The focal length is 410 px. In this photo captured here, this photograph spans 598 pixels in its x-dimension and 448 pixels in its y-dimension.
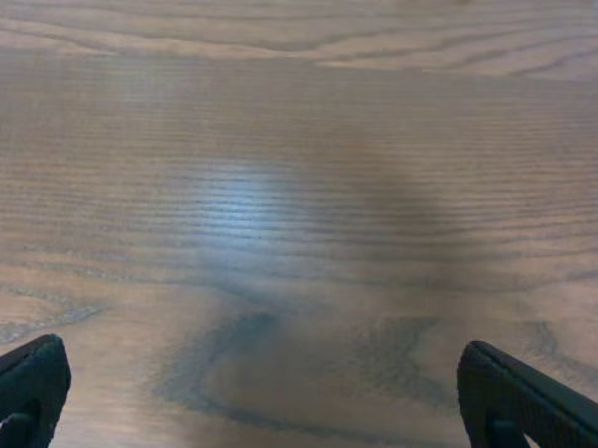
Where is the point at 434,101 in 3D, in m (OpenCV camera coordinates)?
(0.091, -0.083, 0.283)

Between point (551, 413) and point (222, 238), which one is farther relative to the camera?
point (222, 238)

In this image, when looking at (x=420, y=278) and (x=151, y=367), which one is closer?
(x=151, y=367)

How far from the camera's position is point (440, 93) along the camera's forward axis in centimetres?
28.7

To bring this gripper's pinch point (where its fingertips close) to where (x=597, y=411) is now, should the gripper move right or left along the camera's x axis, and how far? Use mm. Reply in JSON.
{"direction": "right", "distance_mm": 56}

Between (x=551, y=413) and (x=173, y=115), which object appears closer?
(x=551, y=413)

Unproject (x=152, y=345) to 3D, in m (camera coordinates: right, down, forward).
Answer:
(-0.067, 0.055, 0.178)

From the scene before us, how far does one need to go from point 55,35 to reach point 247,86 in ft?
0.478

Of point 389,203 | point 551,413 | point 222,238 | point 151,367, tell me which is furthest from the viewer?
point 389,203

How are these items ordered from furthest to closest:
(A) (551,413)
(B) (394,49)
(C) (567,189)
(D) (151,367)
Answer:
(B) (394,49) > (C) (567,189) > (D) (151,367) > (A) (551,413)

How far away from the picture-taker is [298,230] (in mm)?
218

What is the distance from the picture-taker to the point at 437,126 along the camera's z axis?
0.271 meters

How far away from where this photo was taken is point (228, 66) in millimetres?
275

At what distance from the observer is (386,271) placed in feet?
0.699

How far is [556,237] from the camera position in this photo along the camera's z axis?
23.9cm

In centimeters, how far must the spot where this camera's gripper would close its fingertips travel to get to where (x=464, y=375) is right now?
4.8

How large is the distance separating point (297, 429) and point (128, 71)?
23.9cm

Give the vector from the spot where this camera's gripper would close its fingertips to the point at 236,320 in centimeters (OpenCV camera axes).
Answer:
(-2.0, 1.1, 9.5)

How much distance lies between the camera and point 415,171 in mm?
250

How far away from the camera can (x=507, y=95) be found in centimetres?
29.5

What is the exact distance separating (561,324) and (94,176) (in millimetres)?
256

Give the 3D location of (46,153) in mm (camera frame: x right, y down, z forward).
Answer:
(-147, -41, 221)

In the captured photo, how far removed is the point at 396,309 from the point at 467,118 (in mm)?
149

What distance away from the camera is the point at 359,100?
0.274m

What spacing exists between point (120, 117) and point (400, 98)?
18.4 centimetres

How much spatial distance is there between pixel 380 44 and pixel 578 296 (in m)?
0.209

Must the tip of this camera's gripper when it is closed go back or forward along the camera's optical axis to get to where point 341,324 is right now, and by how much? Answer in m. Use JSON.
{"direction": "forward", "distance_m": 0.101}
